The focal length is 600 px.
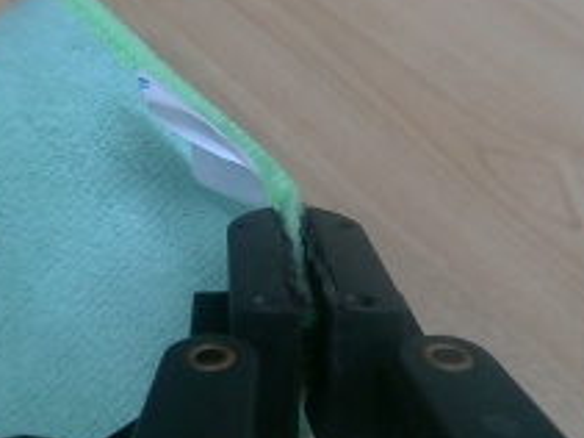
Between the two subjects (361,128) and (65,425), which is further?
(361,128)

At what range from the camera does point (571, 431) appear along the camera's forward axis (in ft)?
0.44

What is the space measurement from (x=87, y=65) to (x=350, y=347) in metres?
0.11

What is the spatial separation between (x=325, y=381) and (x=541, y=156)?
0.11m

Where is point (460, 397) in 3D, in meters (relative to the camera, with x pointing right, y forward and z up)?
(0.018, 0.065, -0.019)

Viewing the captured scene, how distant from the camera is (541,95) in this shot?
6.87 inches

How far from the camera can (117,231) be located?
12.4 centimetres

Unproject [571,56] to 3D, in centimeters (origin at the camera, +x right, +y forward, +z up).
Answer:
(8.0, 18.1, 4.7)

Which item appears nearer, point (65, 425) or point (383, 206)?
point (65, 425)

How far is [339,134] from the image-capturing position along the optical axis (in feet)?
0.54

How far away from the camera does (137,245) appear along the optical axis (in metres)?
0.12

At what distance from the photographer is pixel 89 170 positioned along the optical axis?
0.433 ft

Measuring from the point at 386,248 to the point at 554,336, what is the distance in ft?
0.14

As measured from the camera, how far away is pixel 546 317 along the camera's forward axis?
14.6 centimetres

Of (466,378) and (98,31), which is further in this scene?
(98,31)

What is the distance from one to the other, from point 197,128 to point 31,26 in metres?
0.08

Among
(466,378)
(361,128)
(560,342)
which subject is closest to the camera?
(466,378)

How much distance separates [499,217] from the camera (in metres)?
0.16

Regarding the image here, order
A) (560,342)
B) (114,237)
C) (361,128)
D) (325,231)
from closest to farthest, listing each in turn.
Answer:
1. (325,231)
2. (114,237)
3. (560,342)
4. (361,128)

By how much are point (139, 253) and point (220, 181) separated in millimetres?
22

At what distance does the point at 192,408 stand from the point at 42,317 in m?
0.06

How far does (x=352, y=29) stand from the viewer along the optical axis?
180 mm

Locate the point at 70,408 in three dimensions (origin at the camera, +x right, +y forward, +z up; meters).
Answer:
(-0.038, 0.101, -0.033)
